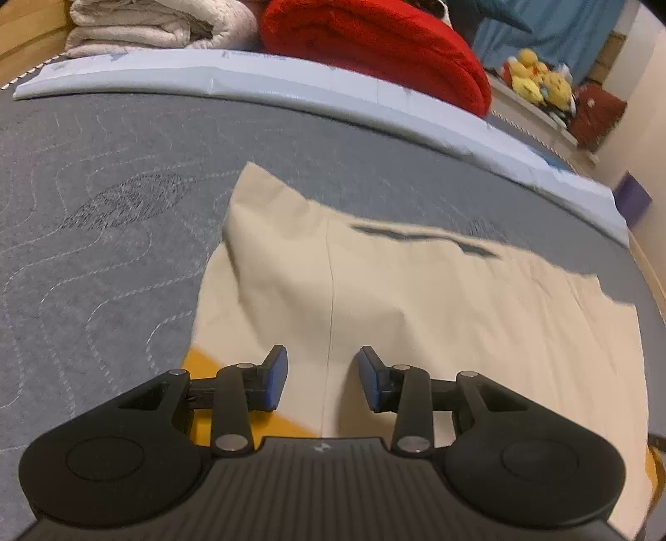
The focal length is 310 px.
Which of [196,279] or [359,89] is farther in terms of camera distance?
[359,89]

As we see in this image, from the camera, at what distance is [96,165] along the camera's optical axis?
291 millimetres

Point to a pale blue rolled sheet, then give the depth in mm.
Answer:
(291, 79), 511 mm

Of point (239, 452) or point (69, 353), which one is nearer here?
point (239, 452)

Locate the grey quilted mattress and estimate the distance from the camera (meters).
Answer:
(103,217), 0.250 meters

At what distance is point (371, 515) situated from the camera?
0.040 m

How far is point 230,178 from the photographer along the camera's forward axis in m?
0.334

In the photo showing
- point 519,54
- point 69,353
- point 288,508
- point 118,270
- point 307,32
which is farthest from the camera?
point 519,54

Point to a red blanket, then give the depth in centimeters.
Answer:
(374, 46), 56.3 centimeters

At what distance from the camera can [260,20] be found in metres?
0.532

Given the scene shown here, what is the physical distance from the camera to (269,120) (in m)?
0.449

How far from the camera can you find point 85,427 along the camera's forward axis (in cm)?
5.0

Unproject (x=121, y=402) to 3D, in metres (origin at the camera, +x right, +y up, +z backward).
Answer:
(-0.059, -0.037, -0.068)

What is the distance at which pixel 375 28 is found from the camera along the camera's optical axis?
1.724 feet

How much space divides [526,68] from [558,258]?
130.8 centimetres

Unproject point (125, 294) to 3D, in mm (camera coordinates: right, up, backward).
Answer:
(-166, -16, -213)

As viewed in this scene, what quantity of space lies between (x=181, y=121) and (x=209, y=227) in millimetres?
245

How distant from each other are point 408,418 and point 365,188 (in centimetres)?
35.3

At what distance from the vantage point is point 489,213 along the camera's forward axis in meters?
0.463
